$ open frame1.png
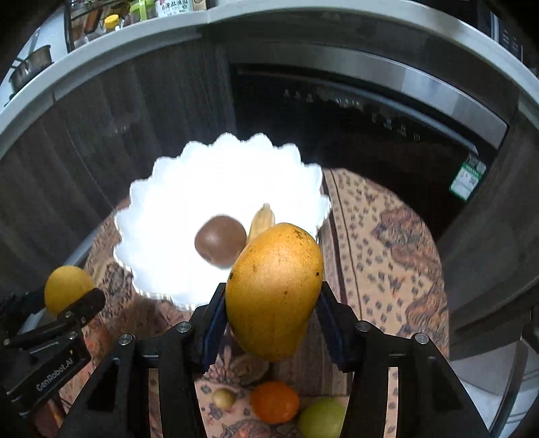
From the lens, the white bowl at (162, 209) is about 0.288 m away.
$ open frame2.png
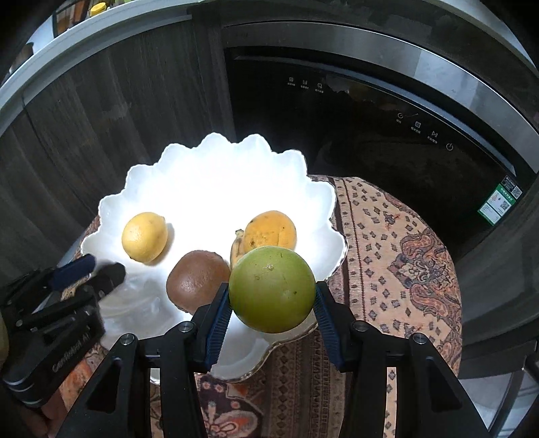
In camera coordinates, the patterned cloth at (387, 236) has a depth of 0.240 m.
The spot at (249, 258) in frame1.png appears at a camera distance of 0.104 m.
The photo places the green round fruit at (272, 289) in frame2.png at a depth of 0.092 m.
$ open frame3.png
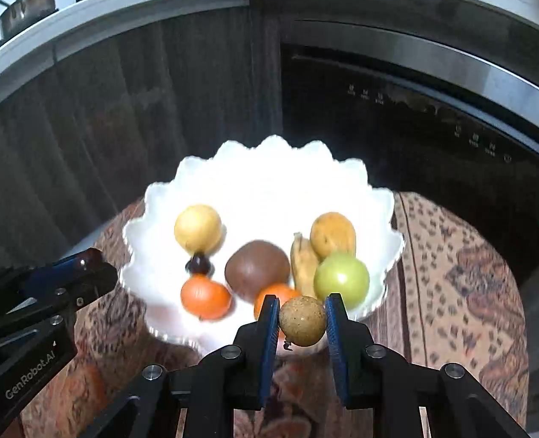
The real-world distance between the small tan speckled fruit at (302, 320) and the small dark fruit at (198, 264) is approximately 0.183 m.
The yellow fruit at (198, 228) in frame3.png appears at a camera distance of 0.273 m.
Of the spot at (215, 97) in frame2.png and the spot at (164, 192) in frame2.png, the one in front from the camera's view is the spot at (164, 192) in frame2.png.
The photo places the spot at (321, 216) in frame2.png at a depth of 0.195 m.
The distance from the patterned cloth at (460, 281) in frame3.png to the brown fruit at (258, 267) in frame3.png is 0.234 m.
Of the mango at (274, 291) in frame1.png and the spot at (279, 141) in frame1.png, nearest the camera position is the mango at (274, 291) in frame1.png.
